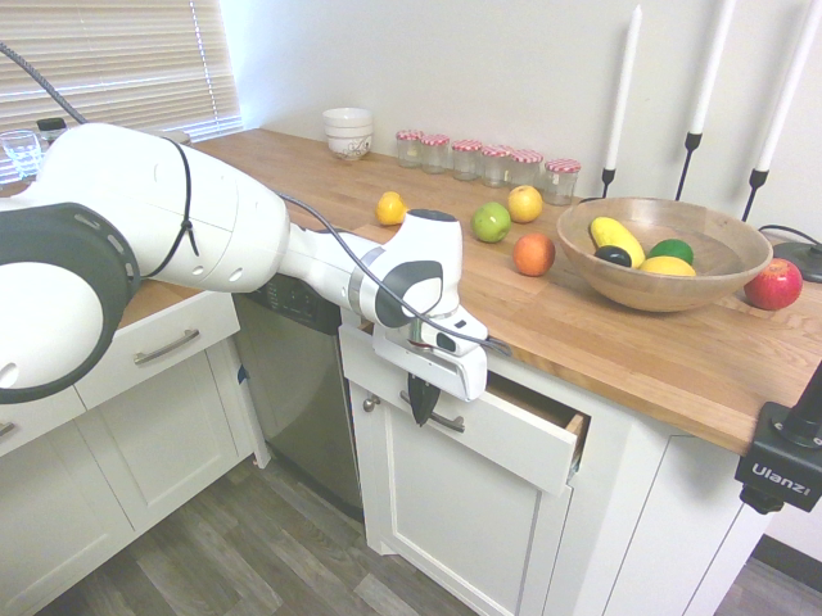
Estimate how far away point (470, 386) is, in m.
0.68
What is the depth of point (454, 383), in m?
0.70
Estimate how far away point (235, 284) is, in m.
0.41
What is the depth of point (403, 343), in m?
0.76
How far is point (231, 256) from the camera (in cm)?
38.9
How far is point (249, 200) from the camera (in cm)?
39.3
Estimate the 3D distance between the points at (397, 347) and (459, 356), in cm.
13.1
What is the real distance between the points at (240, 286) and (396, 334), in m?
0.37
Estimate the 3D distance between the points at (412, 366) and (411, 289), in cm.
20.6
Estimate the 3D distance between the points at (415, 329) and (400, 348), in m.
0.09
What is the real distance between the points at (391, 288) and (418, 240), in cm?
7.6
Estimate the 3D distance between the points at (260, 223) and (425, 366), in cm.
39.5
